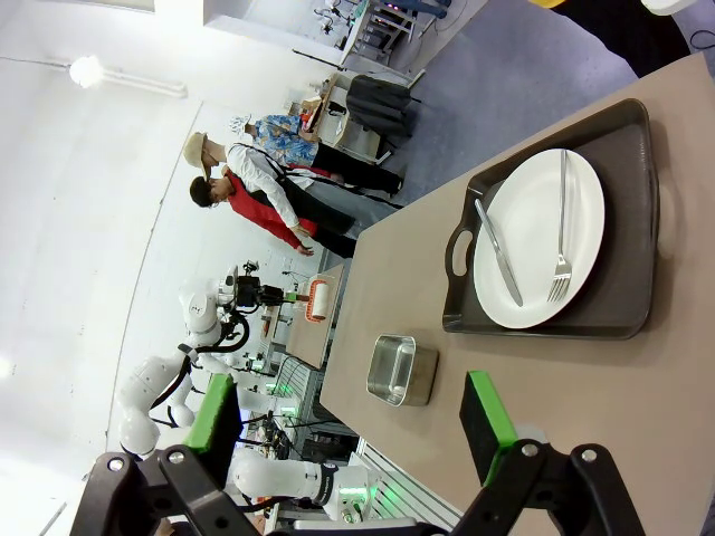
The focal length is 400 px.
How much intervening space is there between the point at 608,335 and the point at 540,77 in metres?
2.185

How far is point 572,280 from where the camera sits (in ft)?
1.435

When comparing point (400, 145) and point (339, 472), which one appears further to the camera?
point (400, 145)

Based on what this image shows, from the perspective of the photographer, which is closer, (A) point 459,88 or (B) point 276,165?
(B) point 276,165

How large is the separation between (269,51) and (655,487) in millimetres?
4419

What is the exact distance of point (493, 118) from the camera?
2427 millimetres

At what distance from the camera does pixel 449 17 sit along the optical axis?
361.9 cm

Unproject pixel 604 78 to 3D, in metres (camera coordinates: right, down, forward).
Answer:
(1.150, -0.921, 1.504)

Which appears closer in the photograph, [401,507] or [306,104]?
[401,507]

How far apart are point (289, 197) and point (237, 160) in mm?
342

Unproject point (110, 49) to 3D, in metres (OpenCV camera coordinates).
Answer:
(-2.763, -2.491, 3.390)

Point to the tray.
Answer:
[631,223]

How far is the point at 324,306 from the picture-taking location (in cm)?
119.7

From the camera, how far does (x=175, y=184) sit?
4117 mm

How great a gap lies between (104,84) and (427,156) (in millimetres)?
3847

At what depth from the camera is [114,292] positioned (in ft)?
12.437

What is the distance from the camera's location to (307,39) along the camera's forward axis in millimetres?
3739

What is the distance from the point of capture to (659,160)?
0.362 metres
